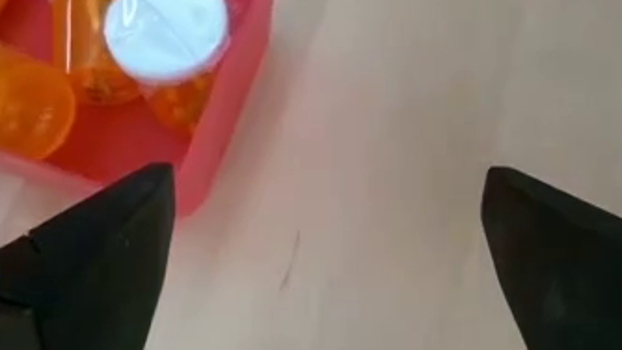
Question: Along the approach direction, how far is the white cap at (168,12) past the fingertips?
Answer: 122 mm.

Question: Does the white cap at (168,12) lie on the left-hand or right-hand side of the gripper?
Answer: Left.

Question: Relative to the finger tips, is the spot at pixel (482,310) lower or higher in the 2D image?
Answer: Lower.

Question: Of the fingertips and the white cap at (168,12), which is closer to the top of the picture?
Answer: The white cap at (168,12).

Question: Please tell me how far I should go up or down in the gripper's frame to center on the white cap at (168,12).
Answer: Up 8 mm.

